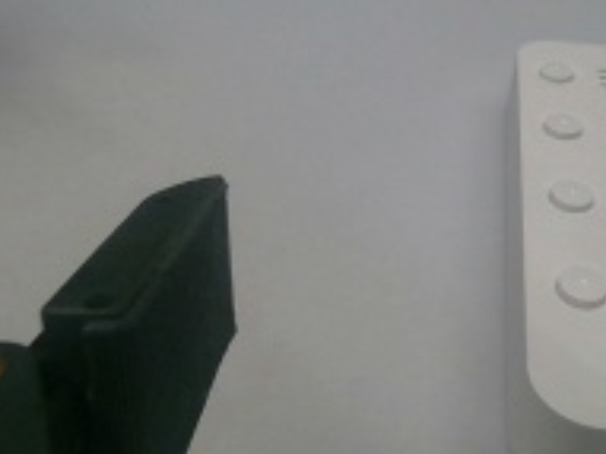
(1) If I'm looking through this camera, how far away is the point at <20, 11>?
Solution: Approximately 41.1 cm.
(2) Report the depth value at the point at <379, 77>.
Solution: Its depth is about 34.5 cm.
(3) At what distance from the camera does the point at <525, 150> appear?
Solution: It's 24.2 cm away.
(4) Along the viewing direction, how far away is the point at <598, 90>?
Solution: Close to 27.1 cm.
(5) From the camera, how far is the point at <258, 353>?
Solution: Roughly 22.0 cm.
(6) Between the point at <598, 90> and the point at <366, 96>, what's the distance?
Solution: It comes to 10.9 cm.
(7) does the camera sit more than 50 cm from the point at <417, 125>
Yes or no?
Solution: No.
